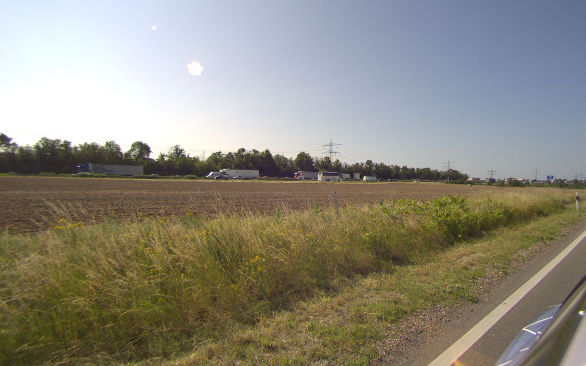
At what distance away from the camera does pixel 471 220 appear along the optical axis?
9.64m

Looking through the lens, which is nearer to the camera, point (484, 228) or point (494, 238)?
point (494, 238)

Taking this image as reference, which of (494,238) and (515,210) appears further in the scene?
(515,210)

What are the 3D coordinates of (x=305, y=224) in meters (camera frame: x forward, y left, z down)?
(6.66, -0.37, 0.96)

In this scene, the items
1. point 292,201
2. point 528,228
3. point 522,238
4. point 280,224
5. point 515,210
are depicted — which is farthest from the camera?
point 292,201

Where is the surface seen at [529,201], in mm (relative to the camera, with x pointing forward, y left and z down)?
(15154, -12029, 1067)

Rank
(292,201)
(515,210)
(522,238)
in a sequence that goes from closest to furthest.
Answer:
(522,238) < (515,210) < (292,201)

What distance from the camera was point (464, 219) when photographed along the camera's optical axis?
935cm

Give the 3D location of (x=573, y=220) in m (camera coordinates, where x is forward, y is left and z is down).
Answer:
(11.80, -11.06, 1.55)

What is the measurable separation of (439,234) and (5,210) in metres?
13.0

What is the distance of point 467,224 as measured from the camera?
9280mm

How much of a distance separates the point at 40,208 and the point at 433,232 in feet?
41.6

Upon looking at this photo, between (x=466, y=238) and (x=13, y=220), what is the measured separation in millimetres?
12266

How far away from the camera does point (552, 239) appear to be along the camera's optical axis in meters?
7.99

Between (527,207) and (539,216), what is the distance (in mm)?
584

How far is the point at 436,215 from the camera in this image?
340 inches

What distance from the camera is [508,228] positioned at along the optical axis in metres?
10.1

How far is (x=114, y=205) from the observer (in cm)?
1197

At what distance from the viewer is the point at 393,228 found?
6.95 m

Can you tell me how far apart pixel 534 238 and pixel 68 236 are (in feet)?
34.0

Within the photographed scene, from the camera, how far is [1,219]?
8028 millimetres

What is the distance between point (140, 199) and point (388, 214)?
40.3 feet

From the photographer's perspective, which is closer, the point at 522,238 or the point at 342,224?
the point at 342,224
